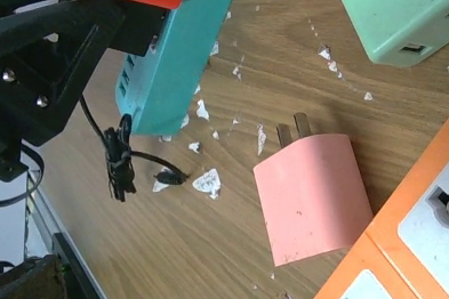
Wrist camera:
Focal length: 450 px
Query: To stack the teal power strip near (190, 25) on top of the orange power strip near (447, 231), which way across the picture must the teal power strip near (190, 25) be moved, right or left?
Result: Right
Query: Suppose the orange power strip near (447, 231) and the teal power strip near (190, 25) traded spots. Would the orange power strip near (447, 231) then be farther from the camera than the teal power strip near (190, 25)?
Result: Yes
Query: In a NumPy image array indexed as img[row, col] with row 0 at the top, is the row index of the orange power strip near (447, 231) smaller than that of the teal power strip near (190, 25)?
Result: No
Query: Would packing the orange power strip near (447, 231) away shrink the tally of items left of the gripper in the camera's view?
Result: No
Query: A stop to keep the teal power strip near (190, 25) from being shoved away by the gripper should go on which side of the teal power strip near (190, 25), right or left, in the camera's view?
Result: Left
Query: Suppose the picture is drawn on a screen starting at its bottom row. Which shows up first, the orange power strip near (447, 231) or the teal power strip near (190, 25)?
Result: The orange power strip
